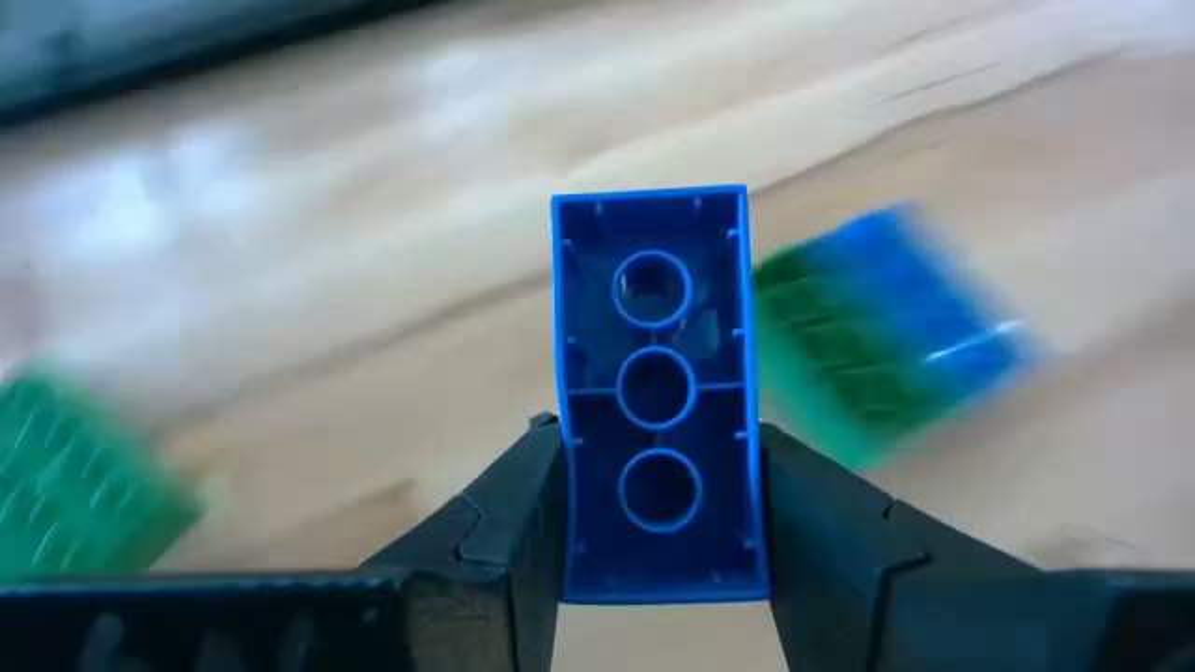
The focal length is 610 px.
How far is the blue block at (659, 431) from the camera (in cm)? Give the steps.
Actual span ≈ 6.1 cm
Edges: (649, 191), (667, 601)
Apparent span = √((667 − 649)² + (601 − 191)²) = 410 px
Distance from the camera = focal length × actual span ÷ apparent span = 610 × 6.1 ÷ 410 = 9.1 cm
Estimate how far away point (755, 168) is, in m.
0.23
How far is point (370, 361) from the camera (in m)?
0.20
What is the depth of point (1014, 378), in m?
0.19
